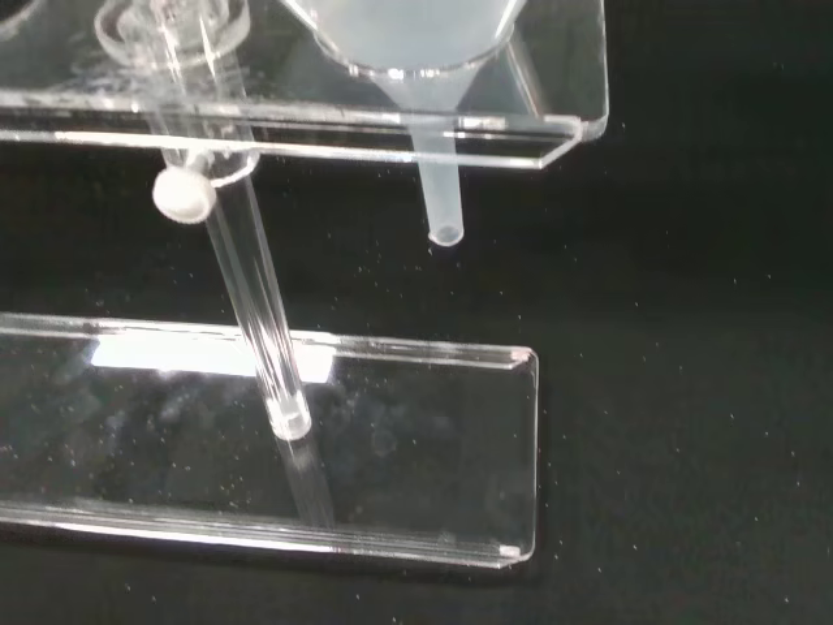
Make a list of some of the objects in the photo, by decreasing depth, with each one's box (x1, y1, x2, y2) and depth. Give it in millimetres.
1. clear acrylic rack: [0, 0, 608, 568]; 322 mm
2. clear glass tube: [207, 176, 311, 441]; 230 mm
3. translucent plastic funnel: [374, 64, 479, 246]; 163 mm
4. translucent plastic funnel: [281, 0, 526, 70]; 154 mm

